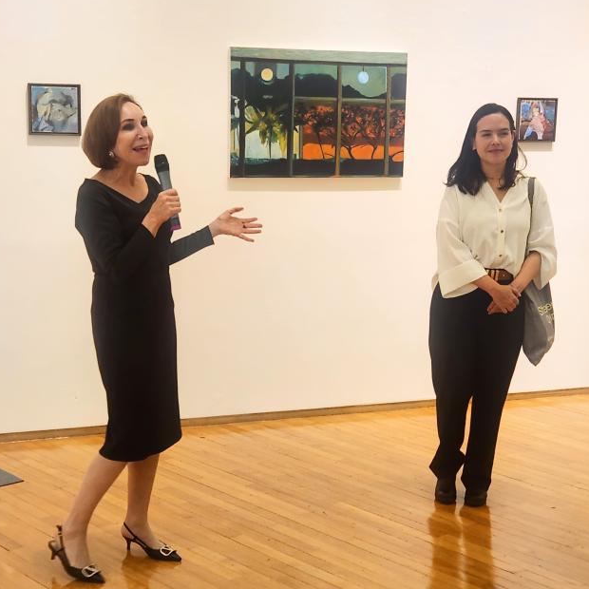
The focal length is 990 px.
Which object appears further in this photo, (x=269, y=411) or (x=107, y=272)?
(x=269, y=411)

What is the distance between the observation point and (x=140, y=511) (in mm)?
3588

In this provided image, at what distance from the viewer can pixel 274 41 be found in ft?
18.0

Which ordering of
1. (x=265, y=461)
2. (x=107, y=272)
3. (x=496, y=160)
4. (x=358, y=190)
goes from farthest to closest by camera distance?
1. (x=358, y=190)
2. (x=265, y=461)
3. (x=496, y=160)
4. (x=107, y=272)

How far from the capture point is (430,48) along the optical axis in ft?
19.2

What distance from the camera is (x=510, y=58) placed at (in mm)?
6047

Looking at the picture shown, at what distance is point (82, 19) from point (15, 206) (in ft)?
3.37

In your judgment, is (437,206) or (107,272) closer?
(107,272)

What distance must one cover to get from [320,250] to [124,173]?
2469 millimetres

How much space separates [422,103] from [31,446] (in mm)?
2963

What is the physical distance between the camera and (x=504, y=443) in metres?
5.28

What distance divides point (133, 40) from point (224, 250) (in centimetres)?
124

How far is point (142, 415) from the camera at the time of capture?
3404 millimetres

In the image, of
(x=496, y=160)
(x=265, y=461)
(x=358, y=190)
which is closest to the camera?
(x=496, y=160)

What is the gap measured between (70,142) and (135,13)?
0.76 m

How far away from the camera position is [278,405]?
5767mm

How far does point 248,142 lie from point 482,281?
1935 millimetres

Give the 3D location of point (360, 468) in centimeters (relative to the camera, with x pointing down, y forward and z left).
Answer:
(85, 480, -32)

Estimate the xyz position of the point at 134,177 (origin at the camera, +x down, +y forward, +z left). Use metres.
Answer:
(-0.41, 3.46, 0.56)

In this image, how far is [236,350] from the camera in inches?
223

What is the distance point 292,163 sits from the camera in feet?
18.4

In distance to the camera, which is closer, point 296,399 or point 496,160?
point 496,160

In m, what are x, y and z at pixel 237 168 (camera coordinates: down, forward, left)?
(-0.70, 5.49, 0.32)
